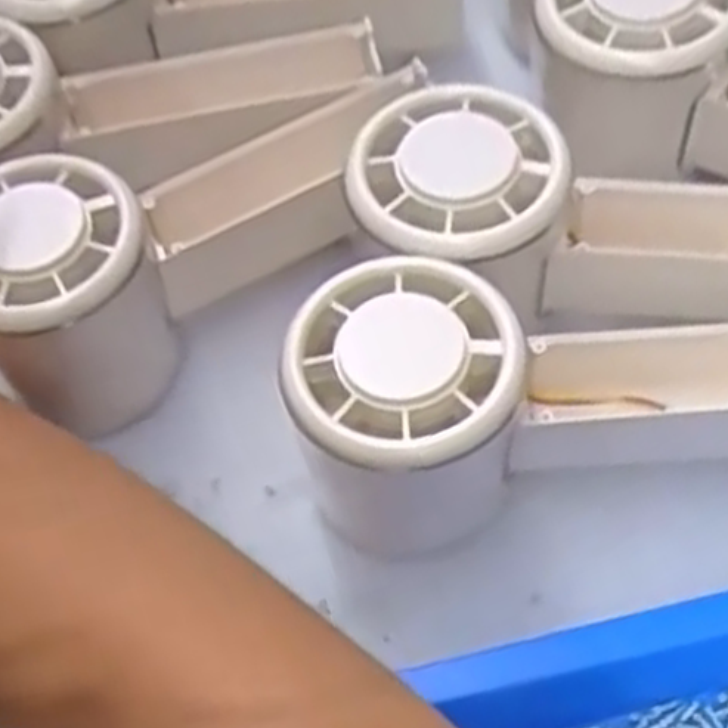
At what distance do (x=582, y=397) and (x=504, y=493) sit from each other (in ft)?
0.105

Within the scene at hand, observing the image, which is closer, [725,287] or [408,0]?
[725,287]

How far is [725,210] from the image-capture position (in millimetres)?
335

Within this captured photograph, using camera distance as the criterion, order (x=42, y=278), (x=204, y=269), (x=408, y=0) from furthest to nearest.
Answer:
(x=408, y=0) > (x=204, y=269) > (x=42, y=278)

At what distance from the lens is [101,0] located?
1.211 ft

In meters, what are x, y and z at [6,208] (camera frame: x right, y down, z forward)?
(-0.094, -0.040, 0.320)

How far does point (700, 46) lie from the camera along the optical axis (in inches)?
13.14

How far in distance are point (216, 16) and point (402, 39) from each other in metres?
0.060

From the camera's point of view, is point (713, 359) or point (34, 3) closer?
point (713, 359)

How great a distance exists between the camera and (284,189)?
0.341 m

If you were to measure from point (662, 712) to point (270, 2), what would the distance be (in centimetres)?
24.3

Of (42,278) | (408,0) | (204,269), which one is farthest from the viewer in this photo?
(408,0)

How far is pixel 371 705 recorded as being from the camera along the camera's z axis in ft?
0.755

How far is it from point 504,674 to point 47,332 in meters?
0.143

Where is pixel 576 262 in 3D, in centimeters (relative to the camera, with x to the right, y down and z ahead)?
(5.7, -2.6, 32.7)

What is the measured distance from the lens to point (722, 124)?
34.8cm

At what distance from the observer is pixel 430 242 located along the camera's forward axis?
1.001 ft

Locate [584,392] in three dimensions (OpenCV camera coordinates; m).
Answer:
(0.057, 0.008, 0.313)

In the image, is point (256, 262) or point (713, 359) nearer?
point (713, 359)

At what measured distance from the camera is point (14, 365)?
1.037 ft

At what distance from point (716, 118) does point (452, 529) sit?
136 millimetres

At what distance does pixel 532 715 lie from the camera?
0.914 ft

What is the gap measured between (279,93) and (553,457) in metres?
0.137
